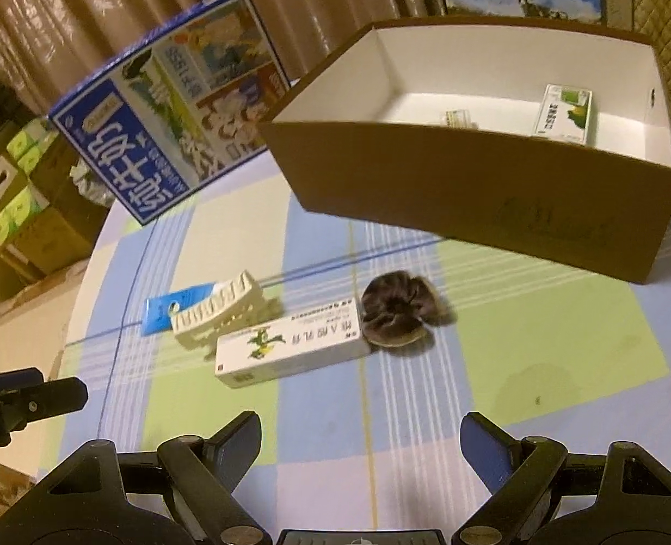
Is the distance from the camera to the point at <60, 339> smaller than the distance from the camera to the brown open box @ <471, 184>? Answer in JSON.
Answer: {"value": false}
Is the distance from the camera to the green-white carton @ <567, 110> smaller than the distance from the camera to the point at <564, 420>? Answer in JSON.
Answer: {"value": false}
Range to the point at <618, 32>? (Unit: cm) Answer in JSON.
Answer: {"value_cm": 29.4}
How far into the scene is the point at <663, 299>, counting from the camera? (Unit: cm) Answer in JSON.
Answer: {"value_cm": 24.3}
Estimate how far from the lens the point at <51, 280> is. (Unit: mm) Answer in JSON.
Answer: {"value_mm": 1199}
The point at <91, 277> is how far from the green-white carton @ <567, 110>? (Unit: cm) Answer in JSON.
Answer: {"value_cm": 66.0}
